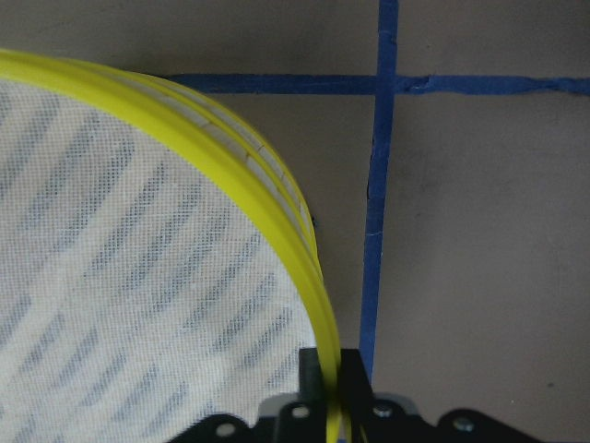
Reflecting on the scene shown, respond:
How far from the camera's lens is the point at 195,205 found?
166 mm

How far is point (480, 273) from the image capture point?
25.9 cm

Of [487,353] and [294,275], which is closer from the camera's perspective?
[294,275]

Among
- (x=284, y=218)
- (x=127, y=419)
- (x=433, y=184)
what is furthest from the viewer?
(x=433, y=184)

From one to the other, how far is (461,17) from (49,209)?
214mm

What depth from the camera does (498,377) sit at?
27.9 cm

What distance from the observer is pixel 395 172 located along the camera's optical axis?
9.54 inches

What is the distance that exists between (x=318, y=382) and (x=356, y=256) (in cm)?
13.1

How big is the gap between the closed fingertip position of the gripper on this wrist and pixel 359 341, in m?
0.118

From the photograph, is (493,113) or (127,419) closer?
(127,419)

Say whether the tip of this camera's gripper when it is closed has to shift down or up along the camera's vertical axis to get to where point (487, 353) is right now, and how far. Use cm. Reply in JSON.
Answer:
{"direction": "down", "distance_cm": 2.7}

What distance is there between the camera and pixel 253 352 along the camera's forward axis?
0.601 feet

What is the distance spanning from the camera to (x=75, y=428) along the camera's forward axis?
0.652 feet

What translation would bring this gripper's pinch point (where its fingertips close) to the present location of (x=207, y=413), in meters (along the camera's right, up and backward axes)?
(-0.051, -0.028, -0.031)

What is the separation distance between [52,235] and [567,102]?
10.29 inches

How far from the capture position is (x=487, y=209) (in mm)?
248

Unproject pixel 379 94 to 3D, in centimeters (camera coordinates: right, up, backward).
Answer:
(4.4, 6.8, -23.0)

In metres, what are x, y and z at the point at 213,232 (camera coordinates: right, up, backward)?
(-0.033, -0.004, -0.170)

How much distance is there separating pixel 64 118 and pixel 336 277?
6.62 inches

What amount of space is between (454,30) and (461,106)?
0.039m

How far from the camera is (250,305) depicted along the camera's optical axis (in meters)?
0.179

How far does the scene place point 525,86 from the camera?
228 mm

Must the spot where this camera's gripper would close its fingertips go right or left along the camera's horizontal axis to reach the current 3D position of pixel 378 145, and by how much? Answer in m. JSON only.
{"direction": "right", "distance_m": 0.033}

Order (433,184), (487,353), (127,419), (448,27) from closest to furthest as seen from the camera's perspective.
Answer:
(127,419), (448,27), (433,184), (487,353)

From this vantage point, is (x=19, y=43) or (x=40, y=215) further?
(x=19, y=43)

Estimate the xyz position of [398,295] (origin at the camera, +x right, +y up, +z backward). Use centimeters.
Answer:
(6.3, -4.6, -26.4)

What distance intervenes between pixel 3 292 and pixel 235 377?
0.346ft
